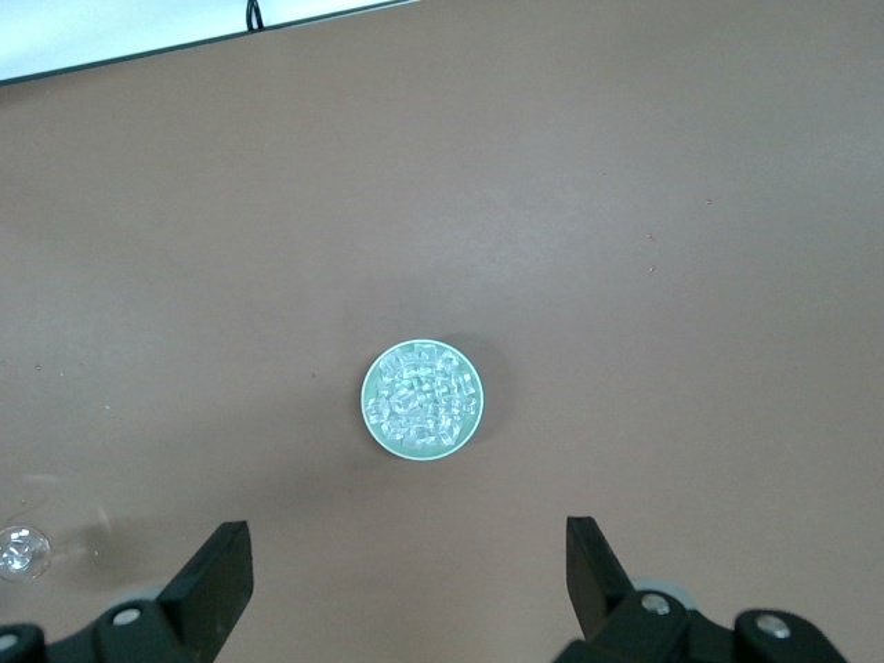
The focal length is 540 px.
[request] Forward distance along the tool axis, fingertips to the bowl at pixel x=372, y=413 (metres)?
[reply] I'd say 0.431 m.
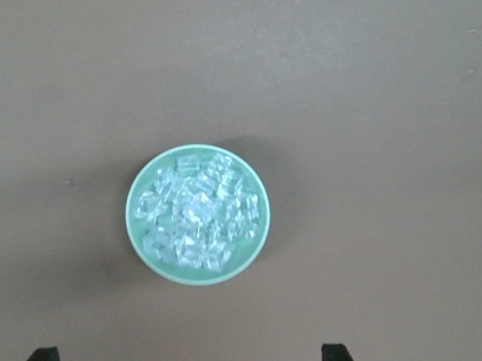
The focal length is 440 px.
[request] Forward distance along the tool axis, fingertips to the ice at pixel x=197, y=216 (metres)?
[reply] I'd say 0.267 m.
